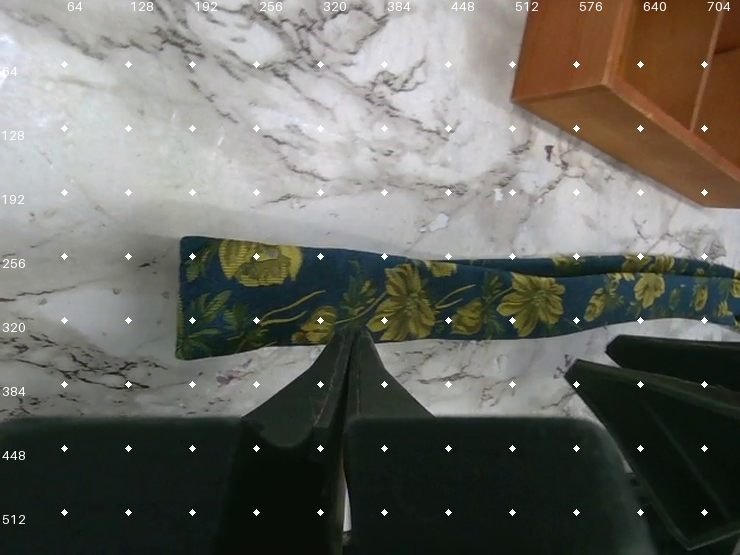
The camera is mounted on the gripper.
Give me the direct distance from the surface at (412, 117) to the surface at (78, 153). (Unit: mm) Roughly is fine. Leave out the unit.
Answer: 125
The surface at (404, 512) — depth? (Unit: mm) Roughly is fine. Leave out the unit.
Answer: 30
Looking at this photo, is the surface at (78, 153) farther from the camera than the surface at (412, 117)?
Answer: No.
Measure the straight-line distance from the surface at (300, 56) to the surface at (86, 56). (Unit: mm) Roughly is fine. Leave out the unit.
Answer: 67
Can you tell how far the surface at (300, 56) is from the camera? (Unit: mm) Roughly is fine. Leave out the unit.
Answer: 162
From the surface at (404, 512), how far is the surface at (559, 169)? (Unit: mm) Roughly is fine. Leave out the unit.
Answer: 261
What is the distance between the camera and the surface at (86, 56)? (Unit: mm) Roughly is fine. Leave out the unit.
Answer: 127
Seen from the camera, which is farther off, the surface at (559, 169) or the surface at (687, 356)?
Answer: surface at (559, 169)
